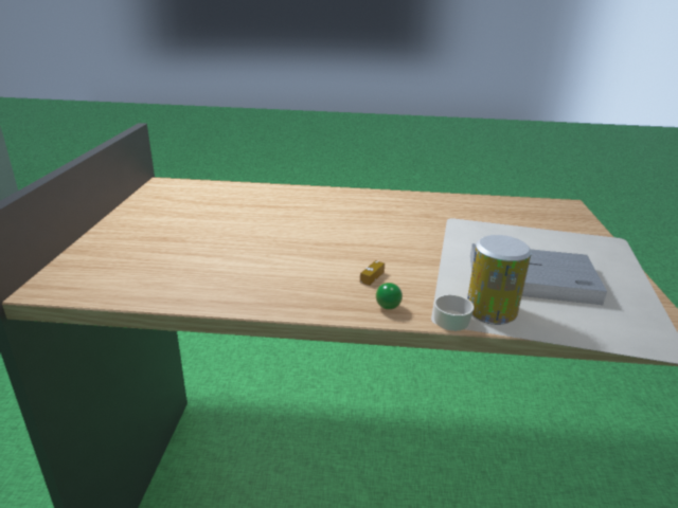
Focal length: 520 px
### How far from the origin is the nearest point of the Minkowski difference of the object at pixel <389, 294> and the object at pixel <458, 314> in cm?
5 centimeters

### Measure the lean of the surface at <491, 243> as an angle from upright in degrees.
90 degrees

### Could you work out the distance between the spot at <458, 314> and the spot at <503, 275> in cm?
8 centimeters

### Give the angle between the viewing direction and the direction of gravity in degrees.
62 degrees

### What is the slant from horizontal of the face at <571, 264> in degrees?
0 degrees

